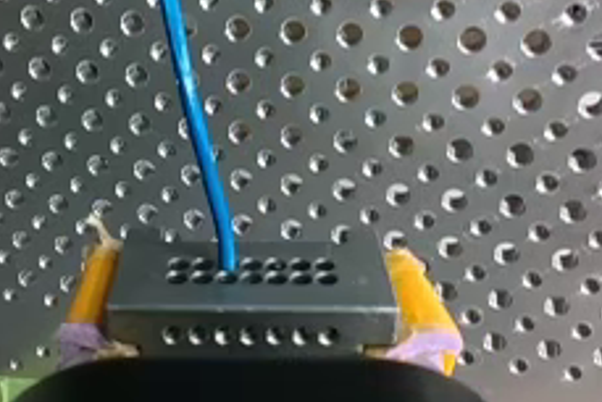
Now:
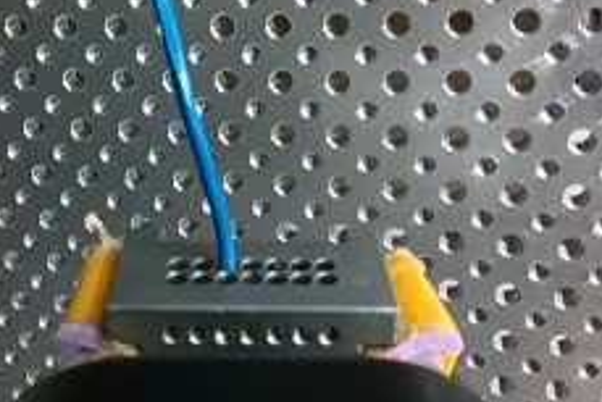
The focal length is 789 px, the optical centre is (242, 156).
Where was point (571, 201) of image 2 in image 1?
[577, 163]
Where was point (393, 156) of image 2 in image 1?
[401, 112]
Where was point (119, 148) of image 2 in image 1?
[125, 92]
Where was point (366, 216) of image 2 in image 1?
[371, 171]
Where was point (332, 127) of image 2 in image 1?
[342, 80]
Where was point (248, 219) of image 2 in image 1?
[252, 169]
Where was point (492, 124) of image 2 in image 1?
[504, 84]
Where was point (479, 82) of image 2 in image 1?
[494, 41]
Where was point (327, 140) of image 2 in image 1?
[336, 93]
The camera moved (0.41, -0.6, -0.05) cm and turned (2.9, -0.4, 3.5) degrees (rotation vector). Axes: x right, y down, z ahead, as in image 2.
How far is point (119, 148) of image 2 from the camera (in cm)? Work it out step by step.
In image 1: (125, 92)
Lens distortion: small
Corrected for the turn = (125, 92) rotated by (-2.9, 0.4, -3.5) degrees = (128, 139)
Disparity in x = 128 − 119 = 9 px, too small to triangulate
Estimated depth ≈ 30.4 cm
